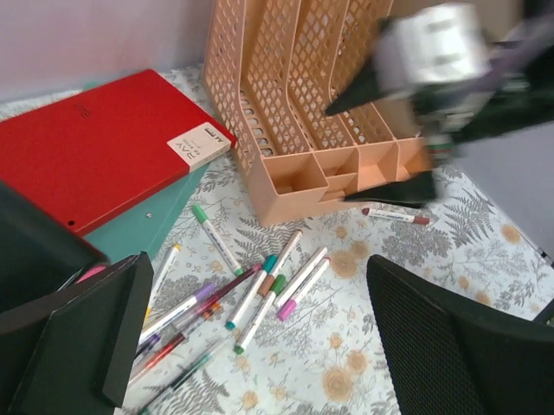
Assess if pixel (412, 221) is at a larger distance from the camera than pixel (159, 391).
a) No
b) Yes

b

is pixel (474, 47) behind pixel (537, 285) depth-wise
a) No
b) Yes

a

Between pixel (388, 117) and pixel (412, 221), what's the distance?
a) 34.3cm
b) 19.6cm

b

